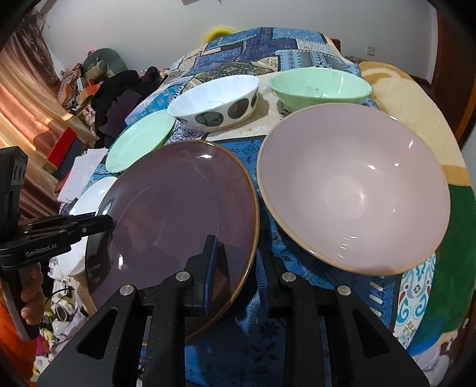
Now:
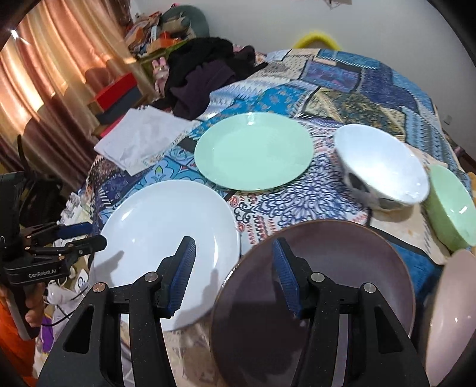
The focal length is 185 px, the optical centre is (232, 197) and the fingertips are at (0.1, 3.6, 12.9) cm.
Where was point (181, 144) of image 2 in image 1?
[101, 162]
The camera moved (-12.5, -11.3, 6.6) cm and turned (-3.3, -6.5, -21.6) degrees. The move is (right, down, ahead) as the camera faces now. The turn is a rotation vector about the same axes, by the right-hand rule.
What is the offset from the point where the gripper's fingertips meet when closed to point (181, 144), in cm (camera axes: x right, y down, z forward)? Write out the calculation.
Same point in image 1: (101, 162)
Lens distortion: too large to triangulate
Estimated depth ≈ 31.5 cm
Right of the camera ≈ -9.3 cm
Down from the camera ≈ -9.7 cm
From the fingertips = (right, down, depth) - fingertips = (-9.3, -9.7, 31.5) - (0.1, 3.6, 12.9) = (-9.4, -13.3, 18.6) cm
Between the fingers? no
